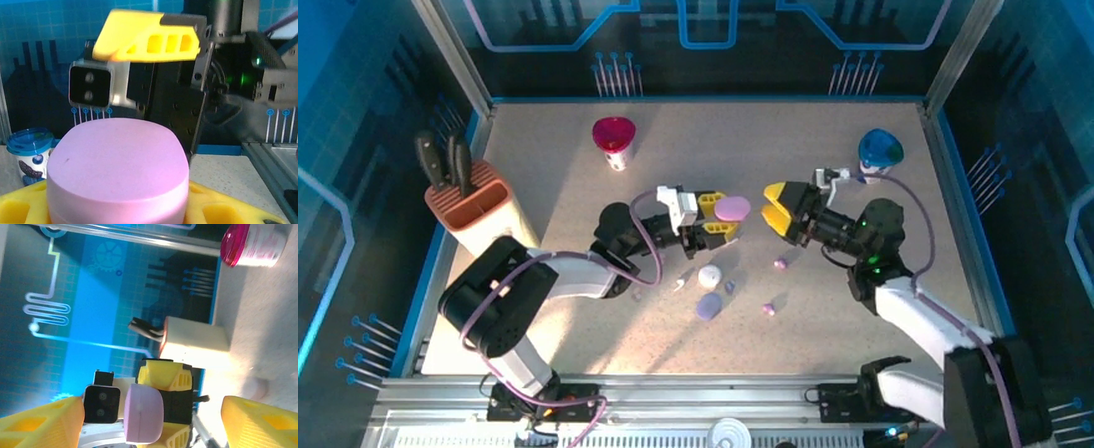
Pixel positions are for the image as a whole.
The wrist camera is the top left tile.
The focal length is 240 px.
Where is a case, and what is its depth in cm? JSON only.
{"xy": [118, 186], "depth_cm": 5.9}
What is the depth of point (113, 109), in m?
0.70
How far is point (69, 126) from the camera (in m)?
0.74
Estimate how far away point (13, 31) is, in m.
0.69
